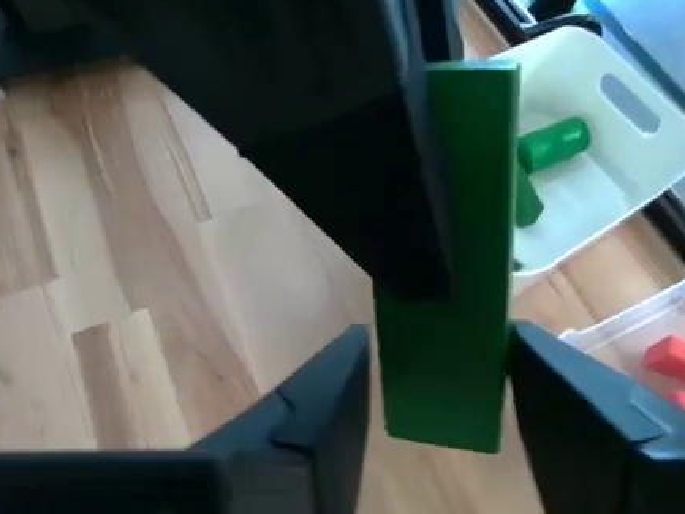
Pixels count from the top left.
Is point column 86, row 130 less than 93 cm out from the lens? Yes
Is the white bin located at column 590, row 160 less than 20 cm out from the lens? No
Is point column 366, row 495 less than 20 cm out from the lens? No
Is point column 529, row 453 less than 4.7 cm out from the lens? No
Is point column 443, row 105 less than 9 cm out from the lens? Yes
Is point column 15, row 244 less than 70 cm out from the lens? Yes
